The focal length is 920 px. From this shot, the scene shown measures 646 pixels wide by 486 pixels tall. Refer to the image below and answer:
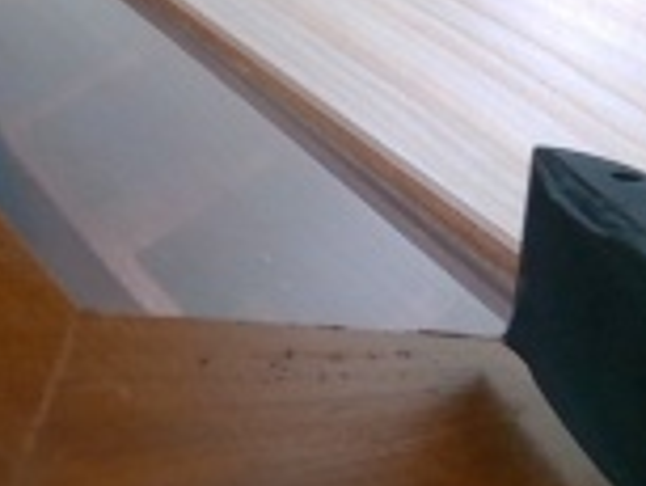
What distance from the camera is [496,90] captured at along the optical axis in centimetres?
34.2

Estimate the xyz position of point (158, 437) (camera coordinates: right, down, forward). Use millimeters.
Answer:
(-10, 12, 58)

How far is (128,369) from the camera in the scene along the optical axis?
62mm

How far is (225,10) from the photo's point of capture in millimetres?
379

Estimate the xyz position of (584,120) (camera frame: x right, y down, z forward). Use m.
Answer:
(0.089, -0.043, 0.330)

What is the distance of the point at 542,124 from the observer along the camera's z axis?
0.33m

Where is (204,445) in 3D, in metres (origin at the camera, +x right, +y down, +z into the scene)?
(-0.008, 0.013, 0.060)

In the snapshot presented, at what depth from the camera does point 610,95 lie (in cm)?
33.7

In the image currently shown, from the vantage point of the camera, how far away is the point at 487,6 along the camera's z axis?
1.220 ft

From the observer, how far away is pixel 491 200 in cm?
30.9

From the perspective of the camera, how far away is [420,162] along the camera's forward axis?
1.051ft

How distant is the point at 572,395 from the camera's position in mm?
99
